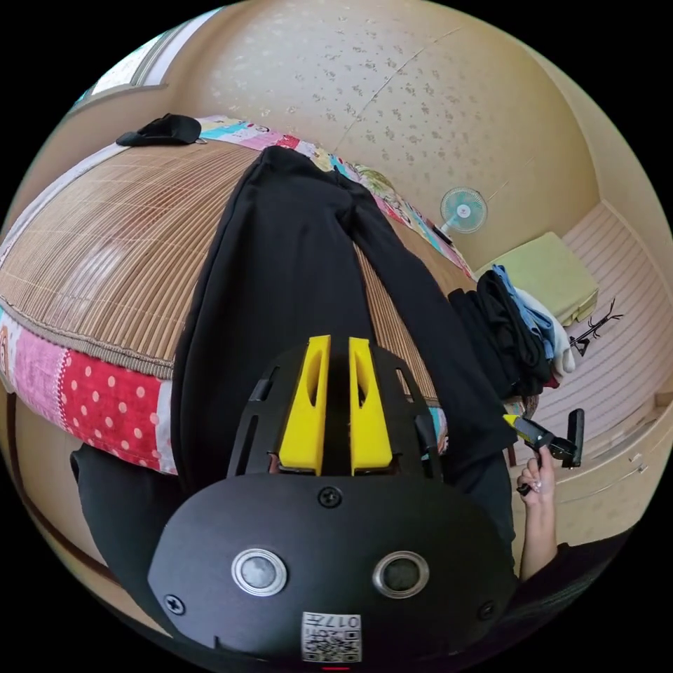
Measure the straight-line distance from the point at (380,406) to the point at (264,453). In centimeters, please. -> Somewhere around 4.9 centimeters.
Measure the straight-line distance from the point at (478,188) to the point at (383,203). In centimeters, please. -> Somewhere around 108.1 centimeters.
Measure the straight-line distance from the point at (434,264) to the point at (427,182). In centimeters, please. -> Somewhere around 105.1 centimeters.
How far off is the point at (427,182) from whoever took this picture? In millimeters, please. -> Estimated at 1133 millimeters.
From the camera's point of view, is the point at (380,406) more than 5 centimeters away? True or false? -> true
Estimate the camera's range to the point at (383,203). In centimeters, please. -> Approximately 89.0 centimeters.
